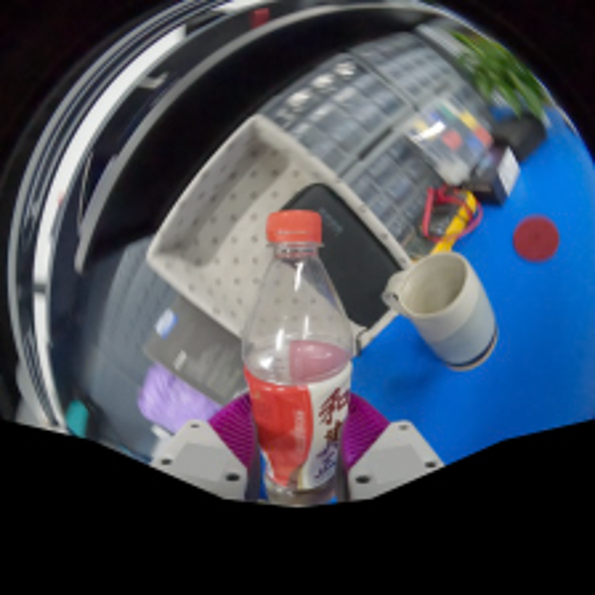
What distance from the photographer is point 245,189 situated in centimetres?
31.7

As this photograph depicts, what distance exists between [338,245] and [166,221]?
0.749 feet

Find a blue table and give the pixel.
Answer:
[545, 320]

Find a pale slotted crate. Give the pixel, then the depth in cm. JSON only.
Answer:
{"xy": [235, 219], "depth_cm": 33.3}

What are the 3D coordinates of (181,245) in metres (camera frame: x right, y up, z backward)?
(-0.189, 0.081, -0.334)

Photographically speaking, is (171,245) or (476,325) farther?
(171,245)

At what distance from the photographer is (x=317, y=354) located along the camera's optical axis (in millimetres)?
91

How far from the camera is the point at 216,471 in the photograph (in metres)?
0.061

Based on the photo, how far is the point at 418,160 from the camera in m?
0.328

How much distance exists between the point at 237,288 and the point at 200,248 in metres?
0.091

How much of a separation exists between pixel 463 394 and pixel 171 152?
50.4 centimetres

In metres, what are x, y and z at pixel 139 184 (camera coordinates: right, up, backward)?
(-0.242, 0.170, -0.257)

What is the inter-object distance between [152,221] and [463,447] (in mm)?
657

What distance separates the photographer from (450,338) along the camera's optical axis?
16.3 centimetres

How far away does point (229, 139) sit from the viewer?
22.3 centimetres

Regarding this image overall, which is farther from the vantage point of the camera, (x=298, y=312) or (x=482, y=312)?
(x=482, y=312)

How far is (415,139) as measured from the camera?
10.93 inches

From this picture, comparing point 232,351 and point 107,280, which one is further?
point 107,280

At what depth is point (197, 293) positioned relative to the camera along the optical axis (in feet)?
0.985

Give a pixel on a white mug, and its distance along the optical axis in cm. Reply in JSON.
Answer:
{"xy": [447, 309], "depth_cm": 14.8}
